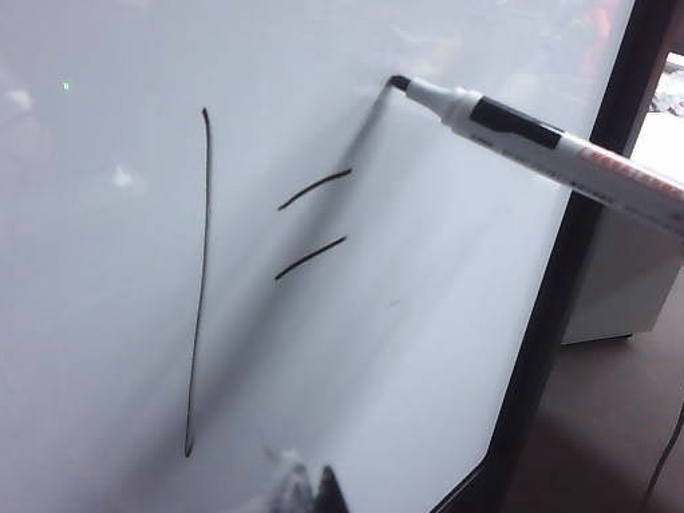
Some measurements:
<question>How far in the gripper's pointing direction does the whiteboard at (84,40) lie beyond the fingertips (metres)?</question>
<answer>0.069 m.</answer>
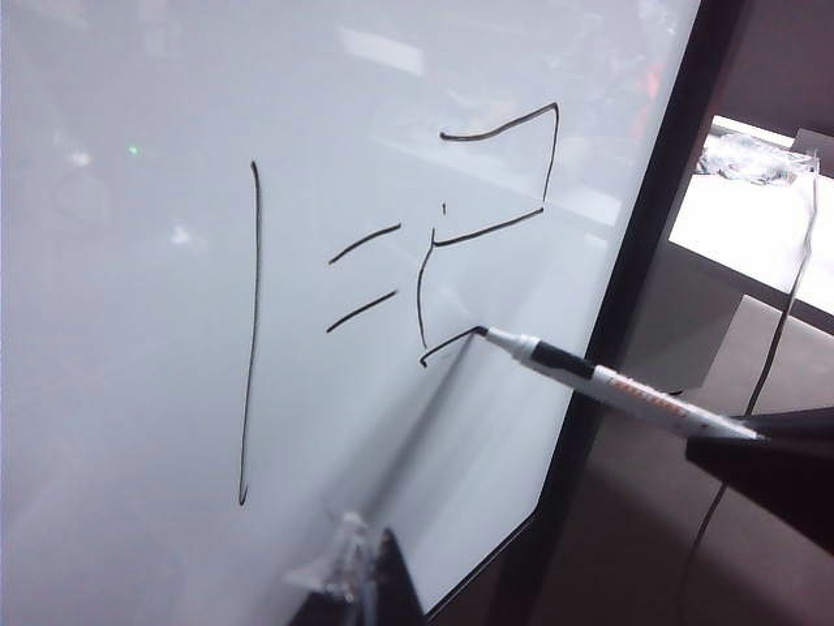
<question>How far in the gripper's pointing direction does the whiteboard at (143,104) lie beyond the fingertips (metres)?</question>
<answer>0.070 m.</answer>
